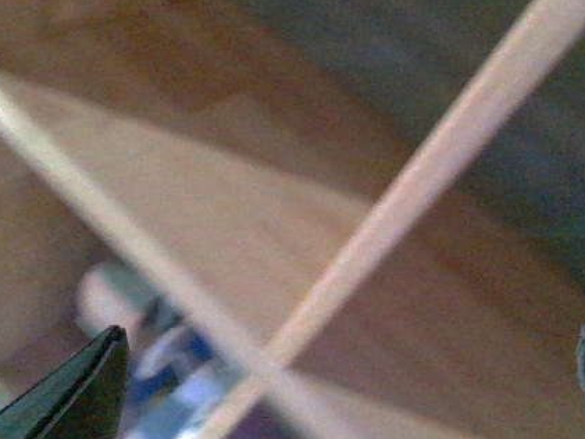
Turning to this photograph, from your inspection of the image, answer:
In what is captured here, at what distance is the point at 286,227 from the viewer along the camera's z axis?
435mm

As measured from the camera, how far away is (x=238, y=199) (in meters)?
0.435

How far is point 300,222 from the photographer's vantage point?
446mm

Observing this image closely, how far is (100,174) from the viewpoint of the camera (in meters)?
0.395

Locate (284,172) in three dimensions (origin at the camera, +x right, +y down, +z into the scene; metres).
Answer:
(-0.007, -0.040, 0.483)

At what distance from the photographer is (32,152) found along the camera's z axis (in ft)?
1.312

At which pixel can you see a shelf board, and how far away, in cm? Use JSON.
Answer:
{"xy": [278, 232], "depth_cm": 42.7}

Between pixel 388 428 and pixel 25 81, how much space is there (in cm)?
36.5

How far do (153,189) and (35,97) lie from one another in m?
0.117

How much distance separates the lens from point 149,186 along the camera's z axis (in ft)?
1.329

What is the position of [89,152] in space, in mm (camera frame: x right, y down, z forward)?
(-147, -49, 405)

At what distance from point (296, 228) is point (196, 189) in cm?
8.3

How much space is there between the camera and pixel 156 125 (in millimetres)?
455

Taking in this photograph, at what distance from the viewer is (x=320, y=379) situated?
0.346m

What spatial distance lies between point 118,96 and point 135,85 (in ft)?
0.082
